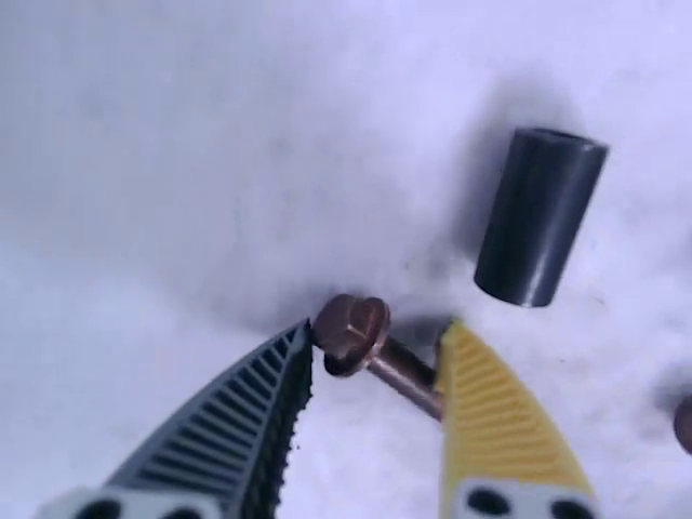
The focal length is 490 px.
Input: I want to know how far the copper bolt is from the camera.
Output: I'd say 11 cm.
Input: I want to know how far the loose black sleeve is from the camera.
Output: I'd say 10 cm.
Input: How far are the copper bolt at (368,350) and the loose black sleeve at (540,216) from each other?
Output: Just about 5 cm.
Input: The length of the loose black sleeve is what?
Output: It comes to about 4 cm.
Input: The loose black sleeve: how wide?
Output: It's about 2 cm across.
